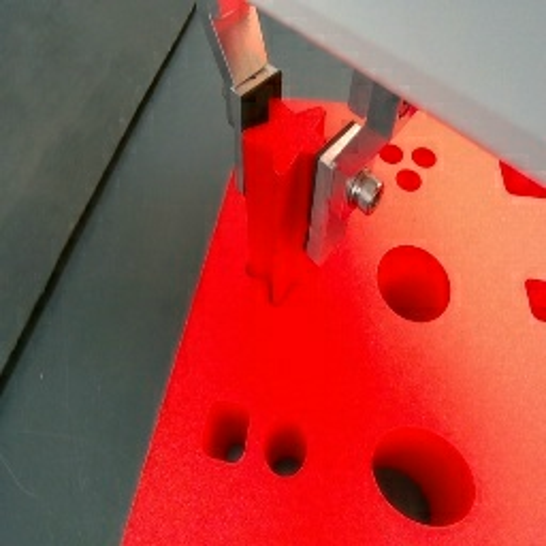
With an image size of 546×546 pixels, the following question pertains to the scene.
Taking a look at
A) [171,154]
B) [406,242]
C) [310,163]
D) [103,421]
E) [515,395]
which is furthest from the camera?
[171,154]

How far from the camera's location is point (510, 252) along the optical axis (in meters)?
0.172

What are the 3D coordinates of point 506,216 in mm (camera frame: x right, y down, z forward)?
(133, -24, 183)

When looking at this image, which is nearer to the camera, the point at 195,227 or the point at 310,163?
the point at 310,163

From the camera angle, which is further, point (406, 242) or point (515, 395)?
point (406, 242)

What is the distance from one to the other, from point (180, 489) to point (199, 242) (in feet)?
0.495

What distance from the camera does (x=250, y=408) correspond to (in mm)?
146

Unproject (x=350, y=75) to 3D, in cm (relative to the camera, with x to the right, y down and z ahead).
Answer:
(8.7, -15.5, 34.5)

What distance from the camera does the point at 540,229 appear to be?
17.7 cm

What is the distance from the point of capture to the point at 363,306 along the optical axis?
0.539 feet

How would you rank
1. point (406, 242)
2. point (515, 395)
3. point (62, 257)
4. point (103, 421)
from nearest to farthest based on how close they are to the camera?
point (515, 395), point (406, 242), point (103, 421), point (62, 257)

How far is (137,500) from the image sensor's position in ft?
0.431

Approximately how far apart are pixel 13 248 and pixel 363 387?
0.780 feet

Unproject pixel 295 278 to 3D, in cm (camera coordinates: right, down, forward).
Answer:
(1.4, 0.1, 16.4)

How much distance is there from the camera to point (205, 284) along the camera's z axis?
0.176m

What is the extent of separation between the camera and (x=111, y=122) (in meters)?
0.308

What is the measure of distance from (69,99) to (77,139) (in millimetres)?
26

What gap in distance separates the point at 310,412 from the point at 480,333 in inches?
3.33

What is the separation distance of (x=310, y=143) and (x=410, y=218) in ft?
0.310

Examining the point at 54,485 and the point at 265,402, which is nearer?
the point at 265,402

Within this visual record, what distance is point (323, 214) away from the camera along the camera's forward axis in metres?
0.119

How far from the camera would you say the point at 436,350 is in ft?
0.496

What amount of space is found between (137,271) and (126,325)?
0.112ft
